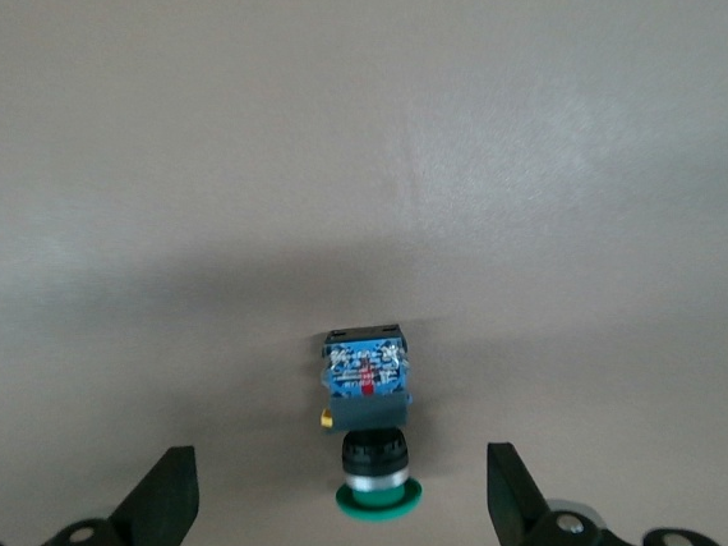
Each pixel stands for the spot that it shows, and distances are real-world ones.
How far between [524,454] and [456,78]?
181 millimetres

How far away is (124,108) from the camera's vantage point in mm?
228

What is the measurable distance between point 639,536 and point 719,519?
40 mm

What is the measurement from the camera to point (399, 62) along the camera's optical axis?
0.222 metres

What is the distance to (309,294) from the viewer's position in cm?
23.4

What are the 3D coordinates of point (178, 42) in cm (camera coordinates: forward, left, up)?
(22.4, 8.4, 10.4)

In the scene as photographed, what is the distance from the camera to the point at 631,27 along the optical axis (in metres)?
0.217

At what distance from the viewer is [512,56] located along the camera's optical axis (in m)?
0.220

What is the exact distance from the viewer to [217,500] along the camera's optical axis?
24.6 cm

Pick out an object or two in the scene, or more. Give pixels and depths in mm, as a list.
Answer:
- button (368, 414): 209 mm

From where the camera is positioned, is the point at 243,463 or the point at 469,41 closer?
the point at 469,41

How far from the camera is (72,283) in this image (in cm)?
23.7

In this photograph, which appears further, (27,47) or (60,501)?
(60,501)

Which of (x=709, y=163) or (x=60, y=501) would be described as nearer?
(x=709, y=163)

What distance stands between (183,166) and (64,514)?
0.604 ft

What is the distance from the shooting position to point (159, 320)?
0.780 ft

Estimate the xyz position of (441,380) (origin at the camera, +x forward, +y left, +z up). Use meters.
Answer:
(0.237, -0.037, -0.052)

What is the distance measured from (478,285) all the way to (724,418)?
0.452 ft
